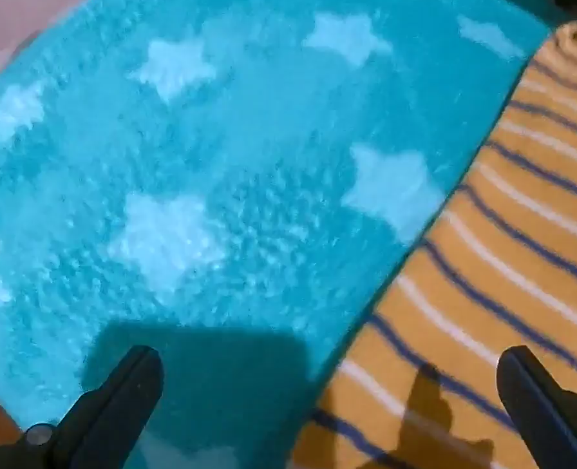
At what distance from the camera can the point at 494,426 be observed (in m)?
0.114

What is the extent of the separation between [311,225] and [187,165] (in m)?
0.062

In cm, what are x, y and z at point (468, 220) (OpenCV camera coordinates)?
(7.5, -0.6, 15.4)

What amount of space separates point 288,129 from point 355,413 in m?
0.127

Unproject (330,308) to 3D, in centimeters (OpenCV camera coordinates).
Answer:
(1.5, 2.8, 14.5)

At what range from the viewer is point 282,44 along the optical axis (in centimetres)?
21.1

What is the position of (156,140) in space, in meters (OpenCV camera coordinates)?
(-0.063, -0.044, 0.177)

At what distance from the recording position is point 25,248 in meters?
0.148

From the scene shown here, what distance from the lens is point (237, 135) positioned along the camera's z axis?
180 mm

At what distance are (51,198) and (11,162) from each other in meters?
0.041

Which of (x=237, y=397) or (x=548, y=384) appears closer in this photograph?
(x=548, y=384)

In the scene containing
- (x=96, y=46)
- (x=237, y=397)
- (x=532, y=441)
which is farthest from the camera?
(x=96, y=46)

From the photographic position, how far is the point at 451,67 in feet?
0.702

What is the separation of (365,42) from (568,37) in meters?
0.153

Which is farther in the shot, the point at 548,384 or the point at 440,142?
the point at 440,142

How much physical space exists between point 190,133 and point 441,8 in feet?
0.689

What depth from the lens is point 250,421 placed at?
0.126 metres

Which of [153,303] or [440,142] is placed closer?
[153,303]

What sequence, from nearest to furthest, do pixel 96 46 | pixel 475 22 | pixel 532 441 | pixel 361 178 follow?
pixel 532 441 < pixel 361 178 < pixel 96 46 < pixel 475 22

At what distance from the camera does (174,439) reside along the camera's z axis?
0.121 m

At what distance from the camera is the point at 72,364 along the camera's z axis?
0.425ft

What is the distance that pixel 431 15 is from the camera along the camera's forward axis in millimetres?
239

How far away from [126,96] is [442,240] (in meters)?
0.170
